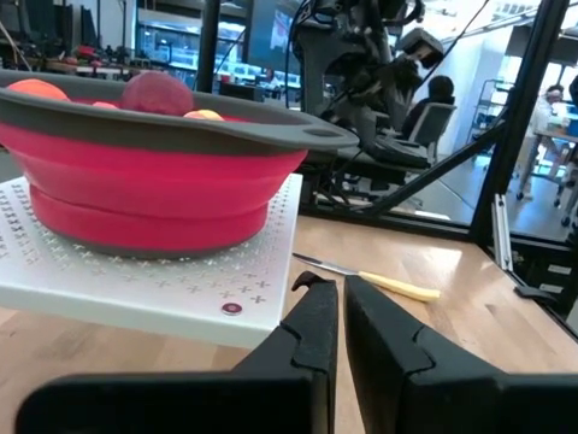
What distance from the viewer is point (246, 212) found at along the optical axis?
21.8cm

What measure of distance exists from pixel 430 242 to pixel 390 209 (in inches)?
4.02

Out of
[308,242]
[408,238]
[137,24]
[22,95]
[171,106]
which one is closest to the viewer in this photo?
[22,95]

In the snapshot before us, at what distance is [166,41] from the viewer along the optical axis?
4.86 metres

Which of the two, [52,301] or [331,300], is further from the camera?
[52,301]

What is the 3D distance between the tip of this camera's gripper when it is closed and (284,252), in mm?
147

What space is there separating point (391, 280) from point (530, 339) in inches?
7.01

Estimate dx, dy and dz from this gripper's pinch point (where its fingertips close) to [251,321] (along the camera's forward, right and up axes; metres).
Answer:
(0.069, -0.031, -0.027)

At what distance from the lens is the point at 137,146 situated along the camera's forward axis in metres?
0.16

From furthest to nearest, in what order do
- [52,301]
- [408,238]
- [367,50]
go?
1. [408,238]
2. [367,50]
3. [52,301]

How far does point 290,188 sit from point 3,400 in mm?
293

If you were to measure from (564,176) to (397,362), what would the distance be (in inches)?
209.95

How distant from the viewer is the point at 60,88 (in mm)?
276

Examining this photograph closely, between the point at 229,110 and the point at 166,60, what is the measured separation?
5161 mm

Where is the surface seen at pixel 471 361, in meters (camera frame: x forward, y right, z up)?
(0.061, 0.029, -0.023)

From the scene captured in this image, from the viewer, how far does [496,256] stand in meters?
0.69

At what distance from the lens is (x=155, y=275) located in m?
0.20

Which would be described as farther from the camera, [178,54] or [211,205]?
[178,54]

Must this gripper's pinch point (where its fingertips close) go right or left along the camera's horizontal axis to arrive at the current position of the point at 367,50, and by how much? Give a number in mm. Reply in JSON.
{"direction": "right", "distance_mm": 87}

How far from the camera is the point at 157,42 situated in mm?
4866

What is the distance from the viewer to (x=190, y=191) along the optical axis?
183 mm

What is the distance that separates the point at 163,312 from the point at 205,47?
1.24 metres

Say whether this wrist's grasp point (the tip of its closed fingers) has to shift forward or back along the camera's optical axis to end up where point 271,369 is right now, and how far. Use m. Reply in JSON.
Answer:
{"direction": "back", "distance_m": 0.050}

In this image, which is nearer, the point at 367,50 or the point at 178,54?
the point at 367,50

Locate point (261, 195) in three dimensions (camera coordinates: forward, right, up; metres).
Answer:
(0.212, -0.015, 0.011)

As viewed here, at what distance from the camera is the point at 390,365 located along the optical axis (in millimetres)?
66

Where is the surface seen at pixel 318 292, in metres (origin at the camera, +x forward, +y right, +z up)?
(0.092, 0.007, -0.018)
